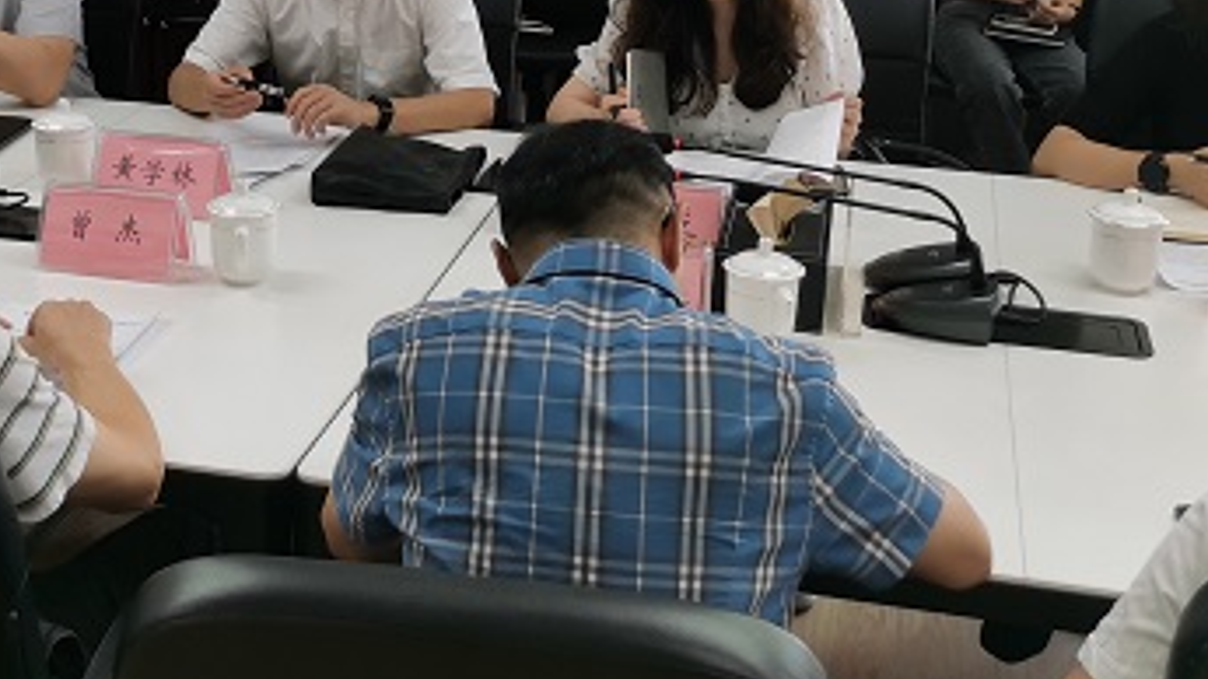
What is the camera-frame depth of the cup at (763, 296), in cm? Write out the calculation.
Edges: (766, 244), (766, 336)
True span across the view ≈ 10.3 cm
Span in the image = 336 − 244 = 92 px
Focal length ≈ 2040 px
Distance from the camera = focal length × true span ÷ span in the image = 2040 × 10.3 ÷ 92 = 228.4 cm
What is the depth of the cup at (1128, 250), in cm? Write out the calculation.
Edges: (1135, 192), (1135, 296)
True span across the view ≈ 12.7 cm
Span in the image = 296 − 192 = 104 px
Distance from the camera = focal length × true span ÷ span in the image = 2040 × 12.7 ÷ 104 = 249.1 cm
